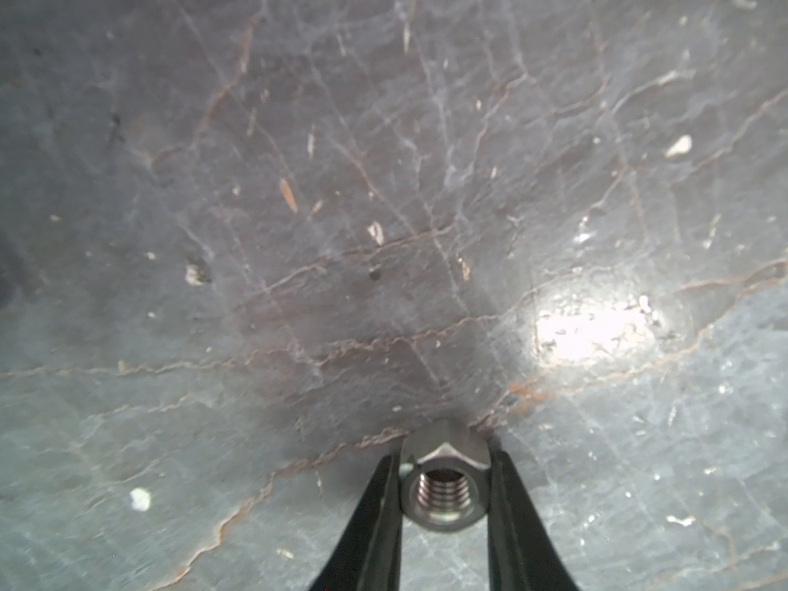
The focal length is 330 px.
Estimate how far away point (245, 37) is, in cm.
6.8
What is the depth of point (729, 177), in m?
0.08
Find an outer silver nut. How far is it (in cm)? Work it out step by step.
Position in the image: (444, 454)
Opposite edges: (398, 473), (488, 477)
Size in the image = √((488 − 398)² + (477 − 473)²) = 90 px
True size ≈ 2.3 cm
Depth = focal length × true size / size in the image = 330 × 2.3 / 90 = 8.4 cm
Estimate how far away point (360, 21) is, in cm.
6.7
